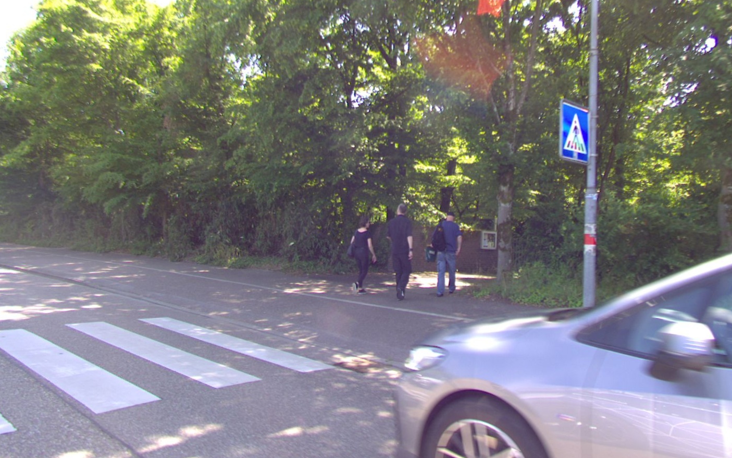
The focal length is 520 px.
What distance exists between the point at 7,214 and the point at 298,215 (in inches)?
1188

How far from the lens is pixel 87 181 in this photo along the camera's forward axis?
72.2ft

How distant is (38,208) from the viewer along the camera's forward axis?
30.4 m

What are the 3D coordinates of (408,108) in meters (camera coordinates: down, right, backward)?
(-3.99, 1.47, -17.52)

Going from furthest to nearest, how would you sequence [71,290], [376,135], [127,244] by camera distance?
[127,244], [376,135], [71,290]

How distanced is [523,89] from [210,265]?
37.2 ft

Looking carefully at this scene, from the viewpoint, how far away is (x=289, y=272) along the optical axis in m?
14.9

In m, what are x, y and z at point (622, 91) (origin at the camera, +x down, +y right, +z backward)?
(-6.18, 11.91, -23.33)

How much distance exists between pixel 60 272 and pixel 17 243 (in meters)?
18.6

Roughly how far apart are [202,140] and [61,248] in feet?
41.1

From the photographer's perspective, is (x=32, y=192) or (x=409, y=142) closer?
(x=409, y=142)

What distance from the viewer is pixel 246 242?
62.5ft

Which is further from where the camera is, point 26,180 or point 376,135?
point 26,180

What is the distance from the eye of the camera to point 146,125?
2160cm

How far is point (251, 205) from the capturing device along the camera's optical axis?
18.7 meters

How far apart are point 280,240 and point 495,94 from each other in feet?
31.6

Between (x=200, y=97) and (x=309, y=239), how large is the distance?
8397 millimetres

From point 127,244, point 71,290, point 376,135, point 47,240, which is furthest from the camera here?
point 47,240

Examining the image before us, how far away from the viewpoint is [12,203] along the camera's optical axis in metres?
31.5

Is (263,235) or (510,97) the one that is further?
(263,235)

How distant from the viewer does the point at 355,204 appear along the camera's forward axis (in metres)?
16.7

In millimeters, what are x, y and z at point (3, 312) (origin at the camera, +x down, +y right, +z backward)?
(1280, -5769, -8636)

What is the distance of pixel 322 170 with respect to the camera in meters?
14.8
